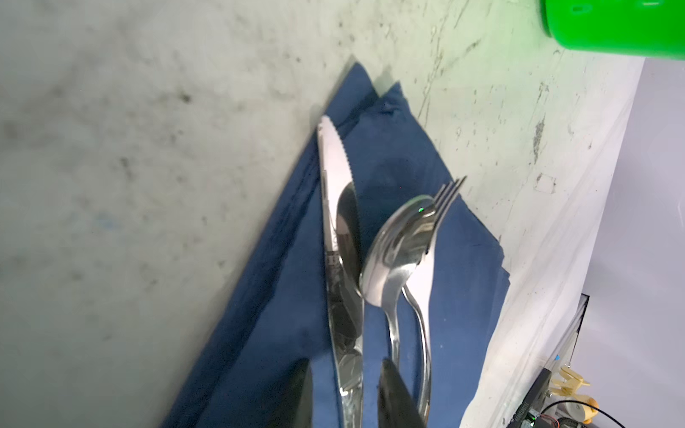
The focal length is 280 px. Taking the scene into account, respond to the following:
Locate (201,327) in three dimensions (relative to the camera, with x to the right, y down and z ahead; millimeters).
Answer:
(-36, 27, 74)

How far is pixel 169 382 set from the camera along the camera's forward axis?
0.236 ft

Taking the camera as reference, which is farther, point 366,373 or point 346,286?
point 366,373

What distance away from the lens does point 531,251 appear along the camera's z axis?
9.39 inches

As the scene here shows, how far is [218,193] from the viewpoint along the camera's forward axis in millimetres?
69

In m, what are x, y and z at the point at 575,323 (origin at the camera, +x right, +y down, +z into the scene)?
(0.445, 0.195, 0.534)

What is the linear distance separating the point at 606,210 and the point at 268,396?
0.62 meters

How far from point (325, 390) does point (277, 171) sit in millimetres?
77

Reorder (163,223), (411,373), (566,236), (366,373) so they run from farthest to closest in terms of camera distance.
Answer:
(566,236) → (411,373) → (366,373) → (163,223)

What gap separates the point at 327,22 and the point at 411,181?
0.06 m

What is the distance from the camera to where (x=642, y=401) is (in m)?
0.56

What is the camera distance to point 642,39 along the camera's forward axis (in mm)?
121

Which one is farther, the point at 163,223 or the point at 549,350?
the point at 549,350

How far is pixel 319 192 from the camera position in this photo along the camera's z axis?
8.4 cm

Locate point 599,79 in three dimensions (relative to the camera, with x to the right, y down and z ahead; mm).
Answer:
(230, -113, 249)

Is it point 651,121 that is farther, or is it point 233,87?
point 651,121

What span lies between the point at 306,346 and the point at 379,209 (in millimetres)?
49

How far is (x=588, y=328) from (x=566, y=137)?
21.94 inches

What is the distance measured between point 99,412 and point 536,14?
0.22 meters

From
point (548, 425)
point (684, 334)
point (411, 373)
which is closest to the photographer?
point (411, 373)

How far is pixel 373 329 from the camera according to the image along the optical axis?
0.376 feet

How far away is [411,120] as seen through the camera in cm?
9.9

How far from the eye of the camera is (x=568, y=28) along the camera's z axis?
14.1 cm
